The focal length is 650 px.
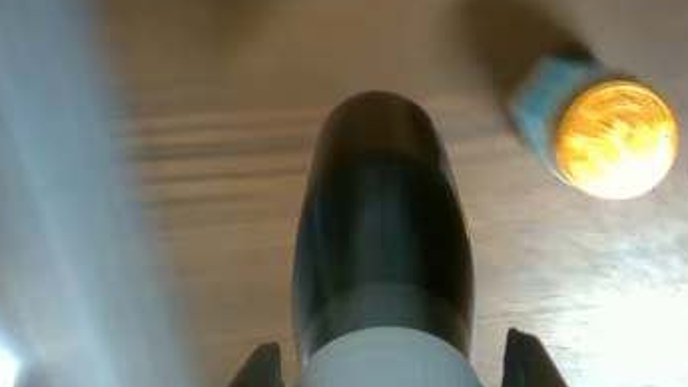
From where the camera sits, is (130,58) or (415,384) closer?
(415,384)

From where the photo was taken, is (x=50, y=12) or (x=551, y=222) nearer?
(x=50, y=12)

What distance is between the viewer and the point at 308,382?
0.272 feet

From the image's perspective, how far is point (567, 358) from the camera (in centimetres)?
28.8

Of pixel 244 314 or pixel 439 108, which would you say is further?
pixel 244 314

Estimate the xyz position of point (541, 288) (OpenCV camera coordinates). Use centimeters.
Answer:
(8.4, 4.0, 27.6)

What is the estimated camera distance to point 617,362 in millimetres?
289

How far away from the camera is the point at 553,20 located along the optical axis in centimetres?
23.8

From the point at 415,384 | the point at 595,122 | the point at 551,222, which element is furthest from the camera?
the point at 551,222

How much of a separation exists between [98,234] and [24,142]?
46mm

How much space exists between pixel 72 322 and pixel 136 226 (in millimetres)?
53

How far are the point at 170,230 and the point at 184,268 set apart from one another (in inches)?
0.69

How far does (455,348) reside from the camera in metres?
0.09

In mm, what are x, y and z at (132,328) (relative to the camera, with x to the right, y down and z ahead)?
(-89, 56, 281)

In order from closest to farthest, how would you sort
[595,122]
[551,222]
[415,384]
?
1. [415,384]
2. [595,122]
3. [551,222]

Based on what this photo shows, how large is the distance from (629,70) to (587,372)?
13.5 cm

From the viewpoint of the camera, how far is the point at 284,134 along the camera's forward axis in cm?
25.2

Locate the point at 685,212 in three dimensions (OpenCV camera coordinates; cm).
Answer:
(14.1, 0.8, 26.5)

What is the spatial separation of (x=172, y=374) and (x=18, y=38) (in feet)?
0.50

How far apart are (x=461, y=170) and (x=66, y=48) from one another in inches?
6.22

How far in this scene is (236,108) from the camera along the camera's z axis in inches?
9.77

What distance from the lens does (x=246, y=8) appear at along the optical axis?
23.5 centimetres

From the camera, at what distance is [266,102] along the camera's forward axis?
0.25 m
